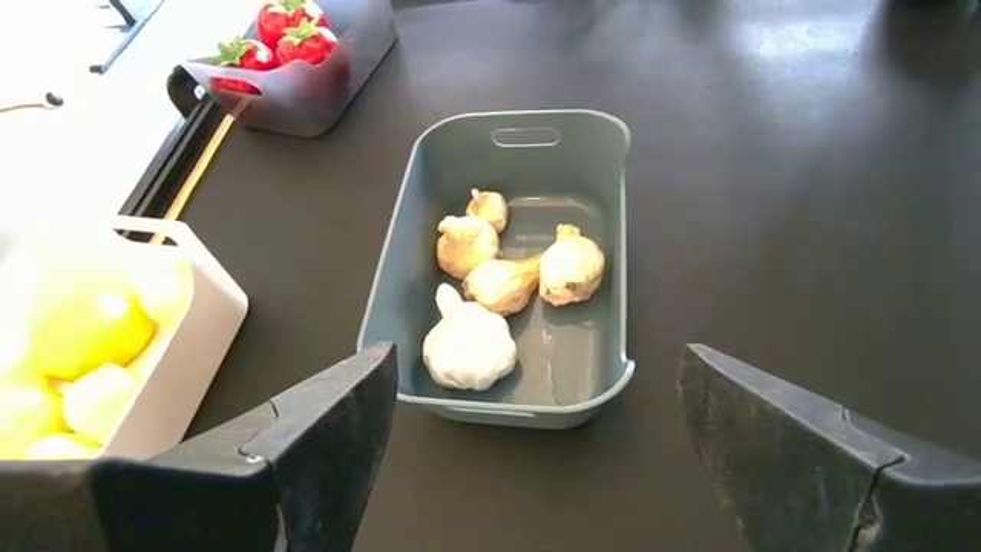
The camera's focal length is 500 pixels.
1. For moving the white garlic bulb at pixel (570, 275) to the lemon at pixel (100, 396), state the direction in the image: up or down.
Down
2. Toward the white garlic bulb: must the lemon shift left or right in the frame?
Right
